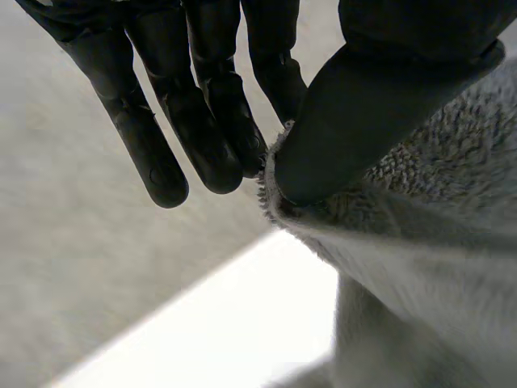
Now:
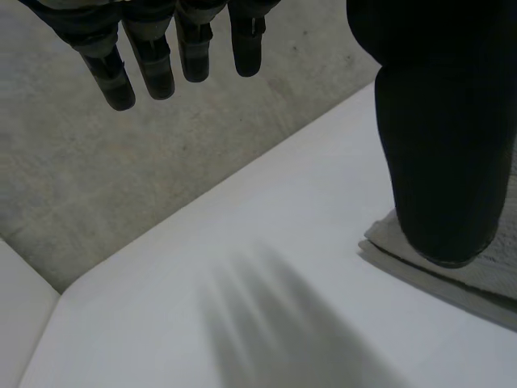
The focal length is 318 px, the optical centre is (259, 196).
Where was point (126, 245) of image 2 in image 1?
[91, 357]
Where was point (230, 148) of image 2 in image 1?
[205, 252]
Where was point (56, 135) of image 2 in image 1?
[26, 247]
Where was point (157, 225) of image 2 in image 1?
[126, 334]
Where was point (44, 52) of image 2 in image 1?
[22, 169]
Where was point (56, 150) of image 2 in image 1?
[24, 262]
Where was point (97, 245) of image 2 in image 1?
[59, 359]
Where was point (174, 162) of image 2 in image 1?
[146, 268]
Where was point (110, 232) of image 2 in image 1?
[74, 344]
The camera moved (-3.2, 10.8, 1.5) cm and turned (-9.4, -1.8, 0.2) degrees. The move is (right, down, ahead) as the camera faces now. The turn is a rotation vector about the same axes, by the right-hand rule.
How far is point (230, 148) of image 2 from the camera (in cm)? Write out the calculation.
In image 1: (205, 252)
Lens distortion: small
Without the rotation = (205, 252) rotated by (9.4, 1.8, -0.2) degrees = (216, 199)
Shift in y = 199 − 148 = 51 px
Pixels from centre = 199 − 196 = 3 px
Depth = (focal length × move down − pixels from centre × move ahead) / shift = (318 × 10.8 − 3 × 1.5) / 51 = (3434.4 − 4.5) / 51 = 3429.9 / 51 = 67.3 cm
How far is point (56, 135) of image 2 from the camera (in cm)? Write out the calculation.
In image 1: (26, 247)
Lens distortion: small
Without the rotation = (26, 247) rotated by (9.4, 1.8, -0.2) degrees = (44, 195)
Shift in y = 195 − 135 = 60 px
Pixels from centre = 195 − 196 = -1 px
Depth = (focal length × move down − pixels from centre × move ahead) / shift = (318 × 10.8 − (-1) × 1.5) / 60 = (3434.4 − (-1.5)) / 60 = 3435.9 / 60 = 57.3 cm
